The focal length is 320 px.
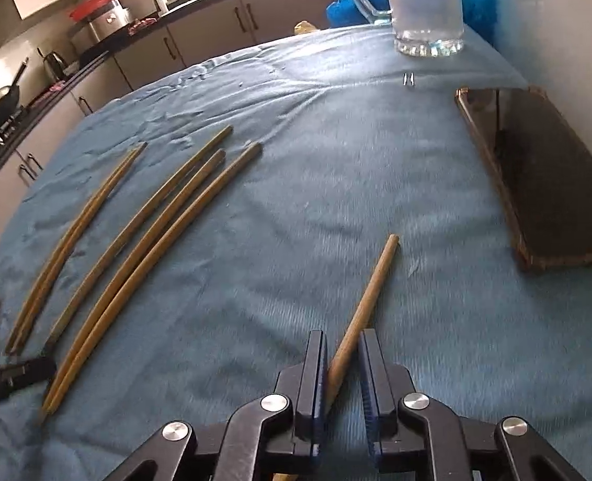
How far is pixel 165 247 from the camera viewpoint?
194 millimetres

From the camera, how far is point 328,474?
0.313 feet

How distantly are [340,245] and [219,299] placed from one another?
0.068 m

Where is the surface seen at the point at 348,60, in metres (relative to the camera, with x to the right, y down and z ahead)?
(0.050, -0.191, 0.299)

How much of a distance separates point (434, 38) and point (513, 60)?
0.271 m

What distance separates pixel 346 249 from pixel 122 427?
0.152 metres

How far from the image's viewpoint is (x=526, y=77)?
0.360 m

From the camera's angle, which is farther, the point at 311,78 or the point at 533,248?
the point at 311,78

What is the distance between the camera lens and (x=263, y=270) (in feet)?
0.535

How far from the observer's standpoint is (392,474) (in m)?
0.088

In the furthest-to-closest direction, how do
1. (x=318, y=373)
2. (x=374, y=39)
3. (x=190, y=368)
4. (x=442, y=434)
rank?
(x=374, y=39) > (x=190, y=368) > (x=318, y=373) > (x=442, y=434)

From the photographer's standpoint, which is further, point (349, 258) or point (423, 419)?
point (349, 258)

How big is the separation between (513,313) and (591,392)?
0.170 feet

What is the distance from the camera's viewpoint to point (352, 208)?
6.72 inches

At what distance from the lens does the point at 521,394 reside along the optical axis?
89 mm

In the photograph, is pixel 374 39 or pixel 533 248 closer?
pixel 533 248

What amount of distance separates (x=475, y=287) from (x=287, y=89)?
0.244 m

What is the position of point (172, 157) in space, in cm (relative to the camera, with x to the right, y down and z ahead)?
(-11.1, -7.4, 26.6)

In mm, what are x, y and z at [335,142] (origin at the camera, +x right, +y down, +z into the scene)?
(26, -67, 211)

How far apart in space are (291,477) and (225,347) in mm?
67

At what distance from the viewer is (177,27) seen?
1.153 m

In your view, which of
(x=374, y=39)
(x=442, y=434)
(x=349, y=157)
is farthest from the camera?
(x=374, y=39)

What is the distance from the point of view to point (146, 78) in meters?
1.370
